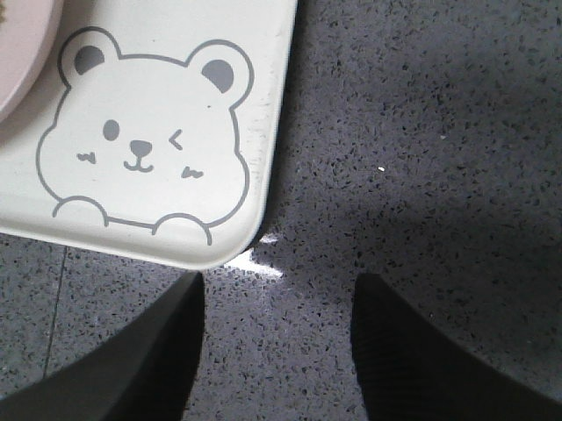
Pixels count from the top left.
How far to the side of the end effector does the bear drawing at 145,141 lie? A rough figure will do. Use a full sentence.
The lateral move that lines the hand up with the bear drawing at 145,141 is 3 inches left.
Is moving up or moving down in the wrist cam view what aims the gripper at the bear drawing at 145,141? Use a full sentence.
In image space, the end effector points at the bear drawing at 145,141 after moving up.
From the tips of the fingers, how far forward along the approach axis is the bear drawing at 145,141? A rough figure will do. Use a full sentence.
Along the tool axis, the bear drawing at 145,141 sits beyond the tool tip by 4 inches.
